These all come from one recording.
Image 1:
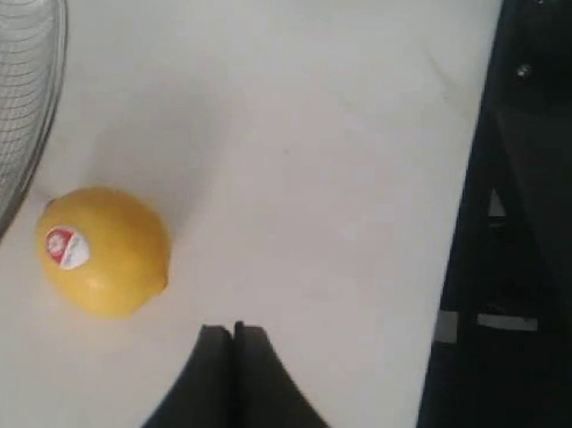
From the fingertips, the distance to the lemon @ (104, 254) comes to 5 inches.
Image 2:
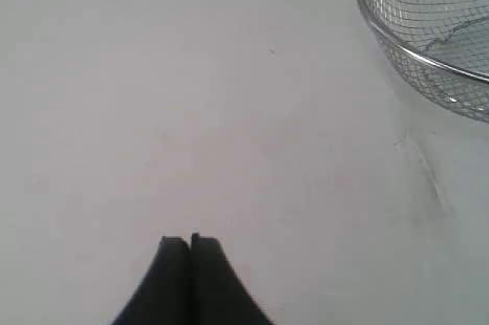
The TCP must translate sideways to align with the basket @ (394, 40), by 5 inches right.
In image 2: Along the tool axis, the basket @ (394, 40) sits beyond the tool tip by 8 inches.
